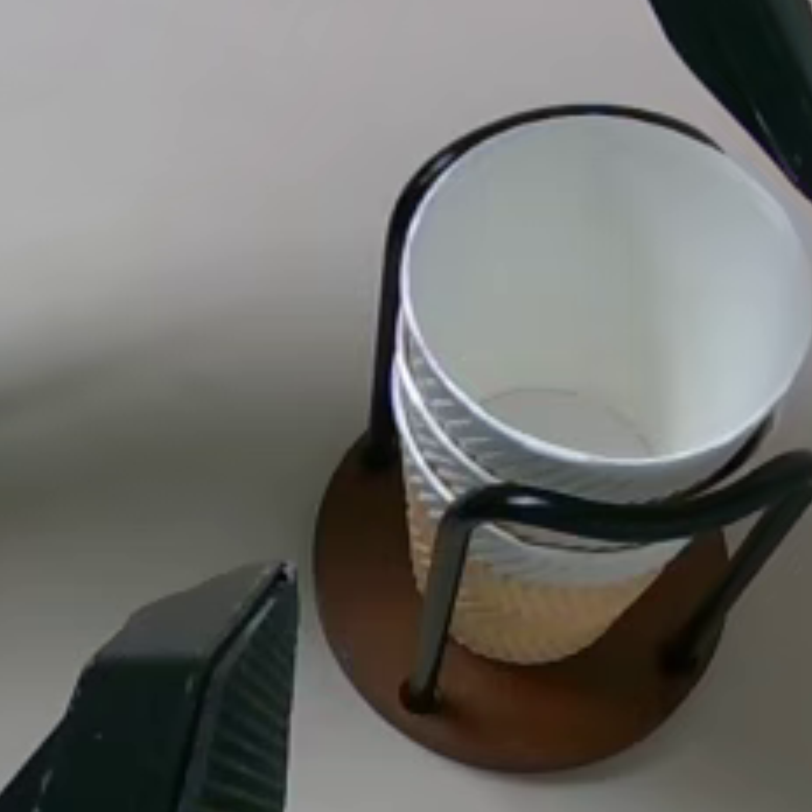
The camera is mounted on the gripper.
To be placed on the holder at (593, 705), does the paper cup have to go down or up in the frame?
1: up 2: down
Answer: 2: down
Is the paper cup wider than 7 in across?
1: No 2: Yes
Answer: 1: No
